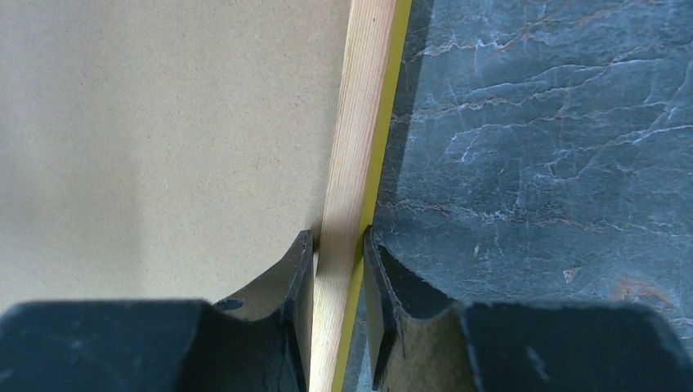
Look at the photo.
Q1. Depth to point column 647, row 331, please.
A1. 3.3 centimeters

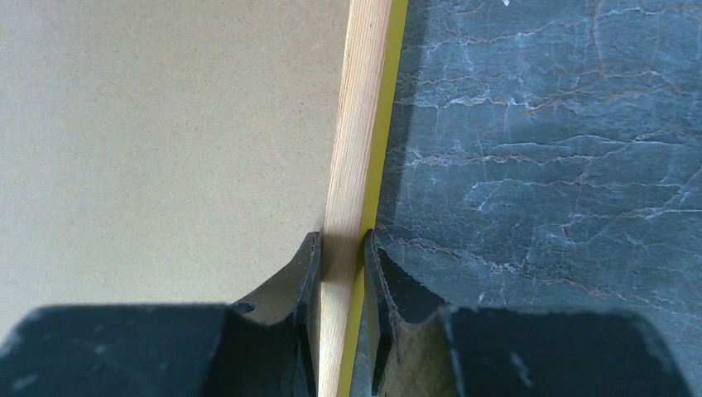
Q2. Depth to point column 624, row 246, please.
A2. 12.0 centimeters

